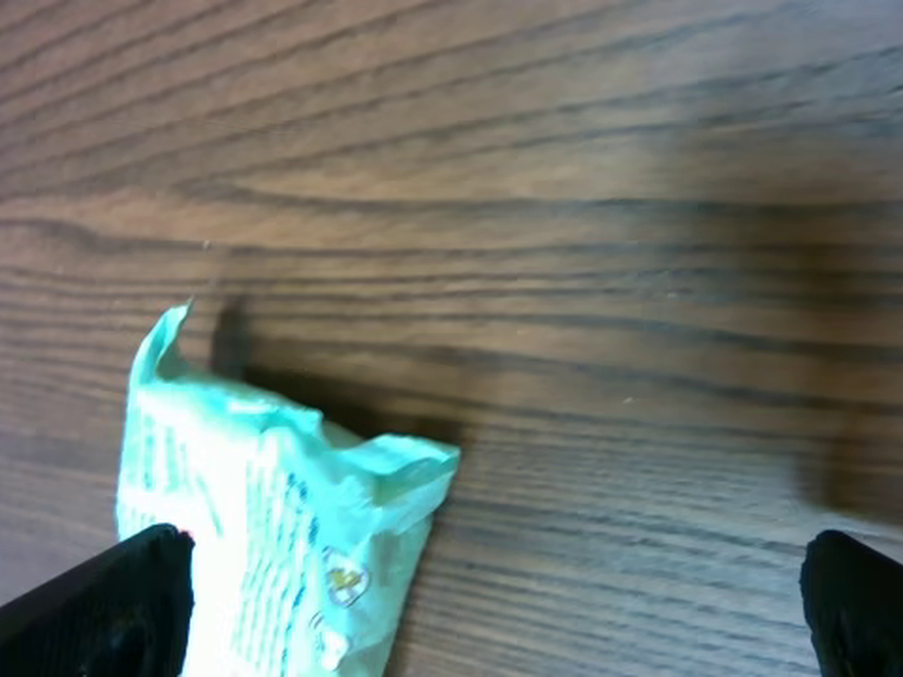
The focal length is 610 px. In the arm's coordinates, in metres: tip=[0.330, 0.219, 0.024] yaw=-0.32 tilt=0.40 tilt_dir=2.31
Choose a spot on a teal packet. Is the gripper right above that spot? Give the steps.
Teal packet: pixel (301, 501)
Going straight down, the gripper lands at: (568, 472)
Offset right in the picture ≈ -0.046 m
Offset up in the picture ≈ -0.002 m
Picture right, in the arm's axes = (cos(yaw), sin(yaw)) = (cos(-0.32), sin(-0.32)) = (0.949, -0.315)
Picture up, in the arm's axes = (-sin(yaw), cos(yaw)) = (0.315, 0.949)
Move = offset right × picture right + offset up × picture up = -0.046 × (0.949, -0.315) + (-0.002) × (0.315, 0.949) = (-0.044, 0.013) m
Goal = tip + move = (0.330, 0.219) + (-0.044, 0.013) = (0.286, 0.232) m
Length of the move = √((-0.044)² + 0.013²) = 0.046 m
Lined up (within 0.02 m)? 0.046 ≥ 0.02, so no
